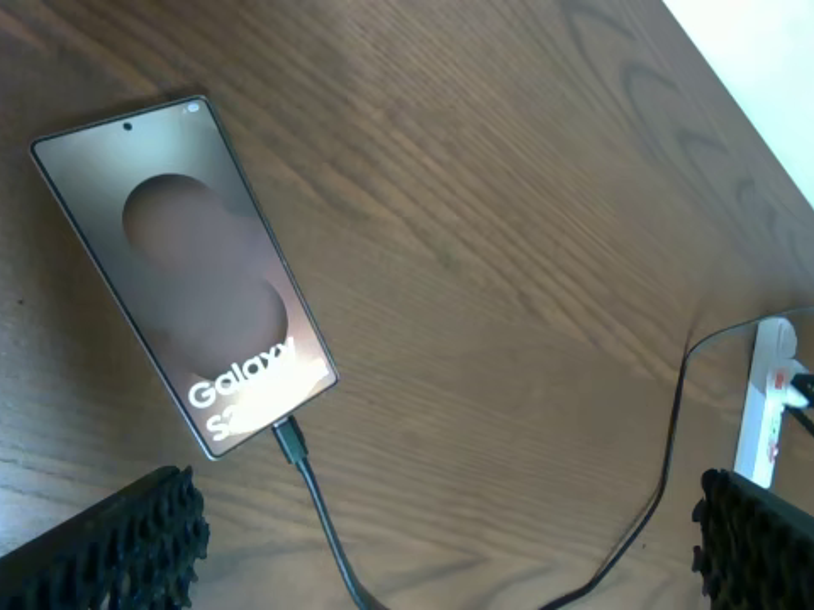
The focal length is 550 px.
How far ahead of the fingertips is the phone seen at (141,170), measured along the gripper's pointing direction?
17.6 cm in the pointing direction.

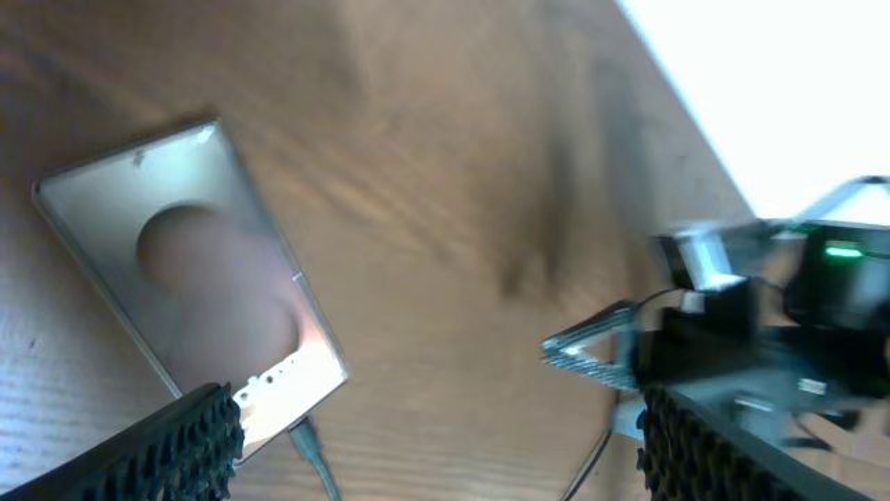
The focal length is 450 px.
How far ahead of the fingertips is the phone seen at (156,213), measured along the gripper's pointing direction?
11.8 cm in the pointing direction.

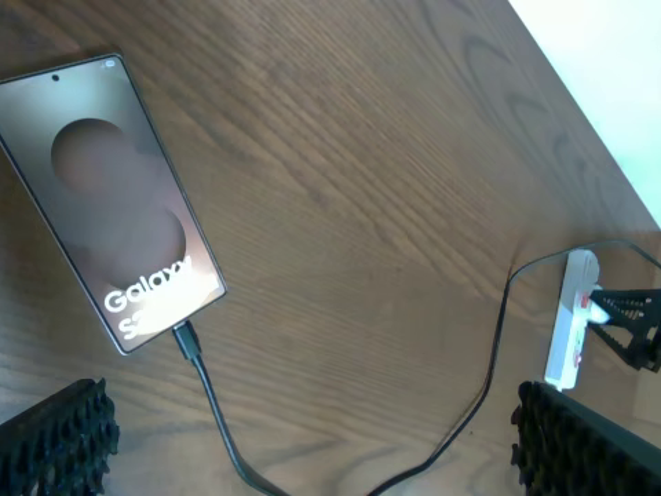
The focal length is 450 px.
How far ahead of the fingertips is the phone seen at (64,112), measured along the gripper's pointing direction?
17.6 cm in the pointing direction.

